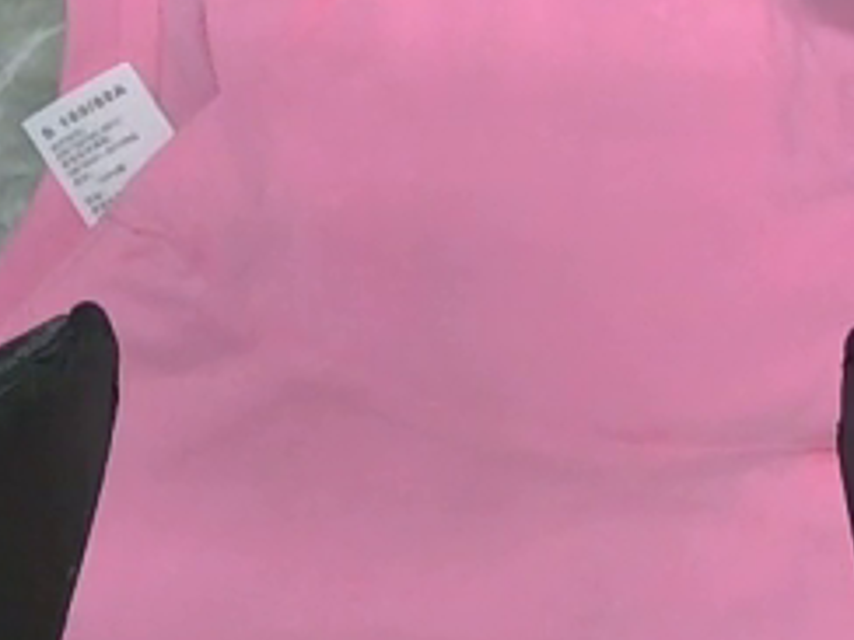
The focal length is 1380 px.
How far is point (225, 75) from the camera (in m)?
0.361
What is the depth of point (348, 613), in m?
0.330
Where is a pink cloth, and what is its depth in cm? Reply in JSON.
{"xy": [512, 232], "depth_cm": 37.6}
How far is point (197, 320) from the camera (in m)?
0.341
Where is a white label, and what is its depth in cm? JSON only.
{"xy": [99, 131], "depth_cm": 34.7}
